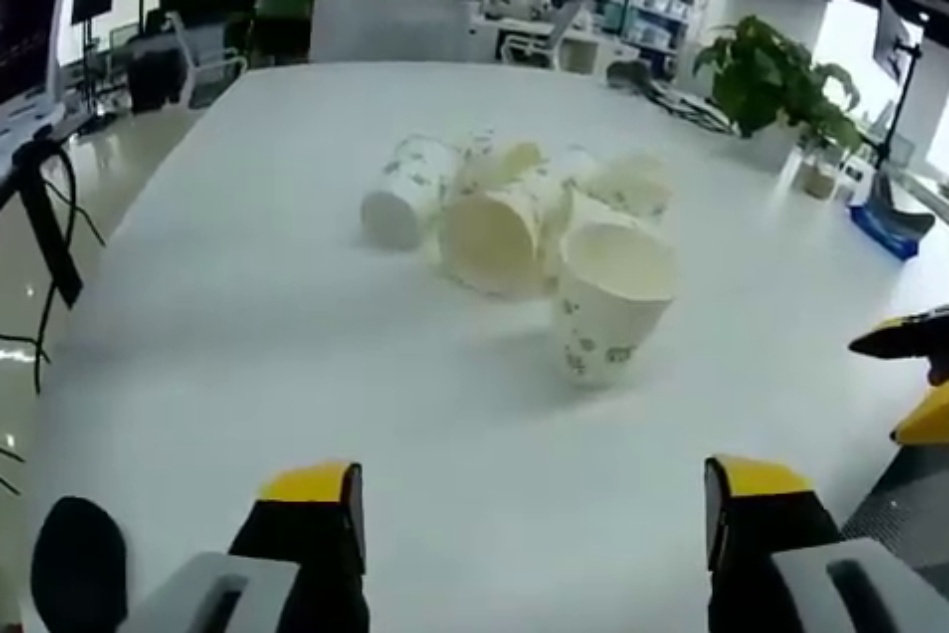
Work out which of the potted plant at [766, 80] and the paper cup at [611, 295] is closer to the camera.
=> paper cup
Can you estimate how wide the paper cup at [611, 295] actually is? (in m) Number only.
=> 0.056
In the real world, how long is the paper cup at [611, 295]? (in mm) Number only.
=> 96
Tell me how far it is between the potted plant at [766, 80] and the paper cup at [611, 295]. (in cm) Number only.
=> 70.4
